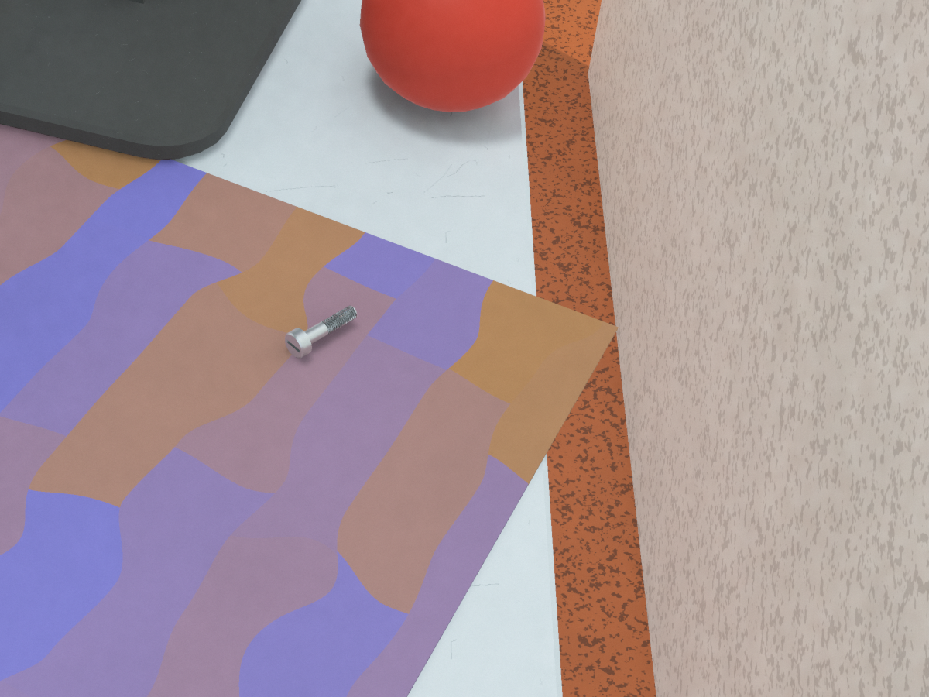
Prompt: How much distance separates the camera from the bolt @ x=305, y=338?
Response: 59.8 centimetres

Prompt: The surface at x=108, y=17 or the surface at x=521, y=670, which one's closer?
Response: The surface at x=521, y=670

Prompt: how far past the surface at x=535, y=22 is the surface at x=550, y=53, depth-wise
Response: 144.1 centimetres

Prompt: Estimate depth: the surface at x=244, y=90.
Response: 69.4 centimetres

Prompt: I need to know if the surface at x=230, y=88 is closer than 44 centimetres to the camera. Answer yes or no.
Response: No

